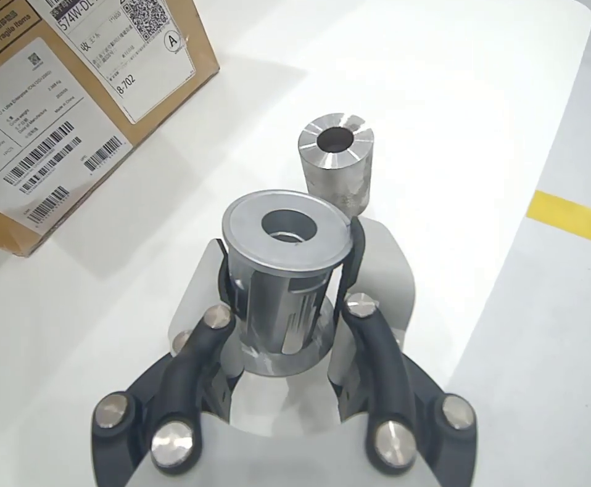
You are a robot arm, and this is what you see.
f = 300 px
Tell me the distance between point [459, 126] and point [400, 102]. [cm] Just the number.
Answer: 4.8
what is distance of point [189, 237] to the camera
[cm] Just the number.
Answer: 21.0
what's the real distance point [398, 156] to point [424, 261]
[cm] Just the number.
Answer: 7.8
What distance separates point [411, 108] from point [189, 237] in cm? Just the number.
Answer: 19.0
Point [400, 102] and point [353, 24]: which is further from the camera?
Answer: point [353, 24]
